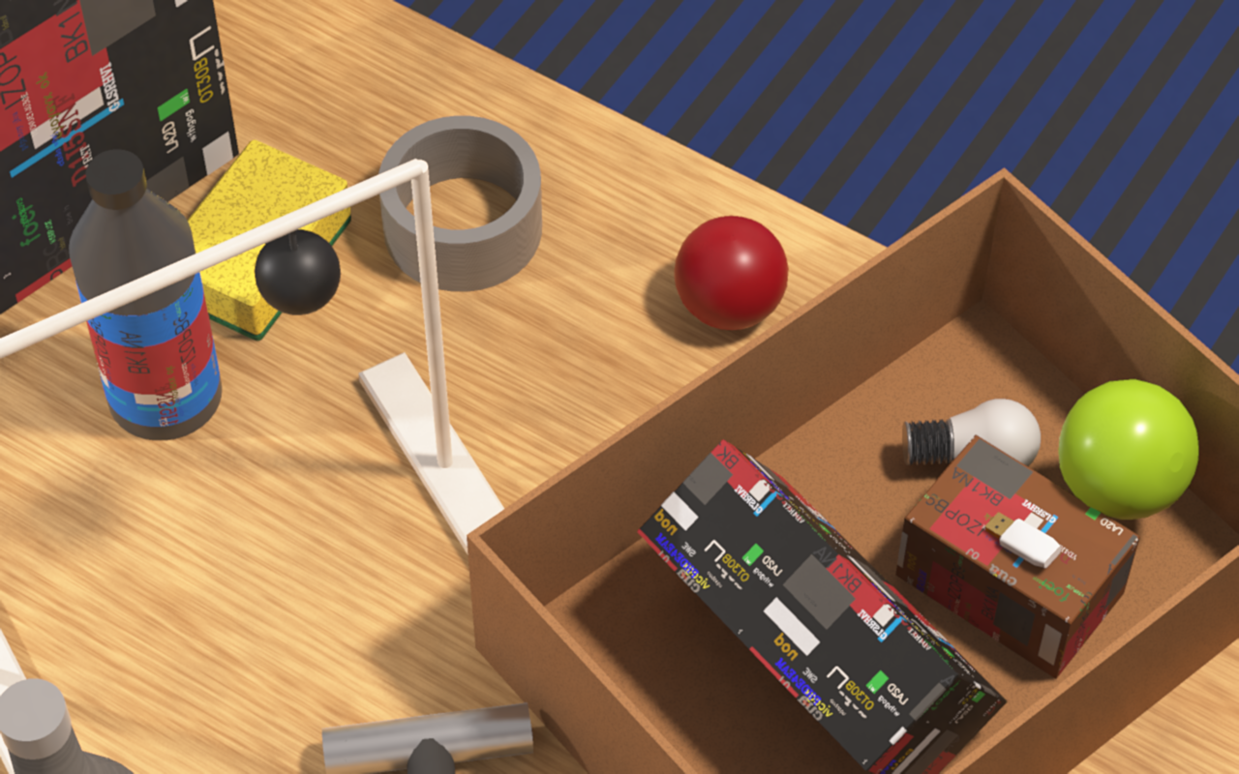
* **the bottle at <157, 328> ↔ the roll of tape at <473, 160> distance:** 0.27 m
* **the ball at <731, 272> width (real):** 0.07 m
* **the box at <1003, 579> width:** 0.12 m
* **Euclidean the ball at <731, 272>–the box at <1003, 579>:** 0.25 m
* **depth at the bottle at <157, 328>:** 1.60 m
